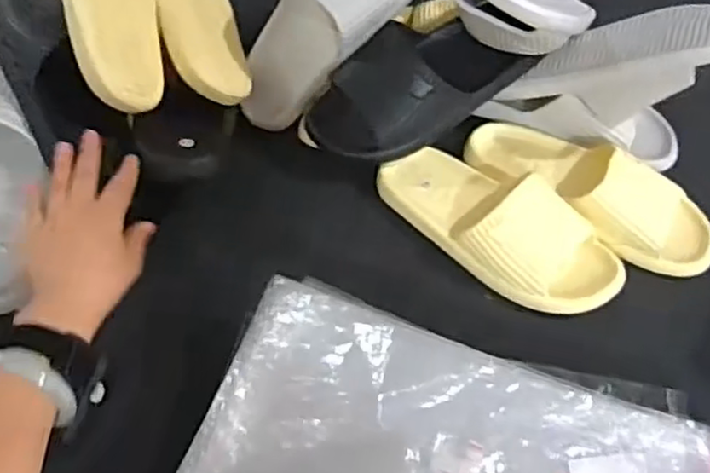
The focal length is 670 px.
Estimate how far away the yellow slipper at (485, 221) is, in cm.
64.0
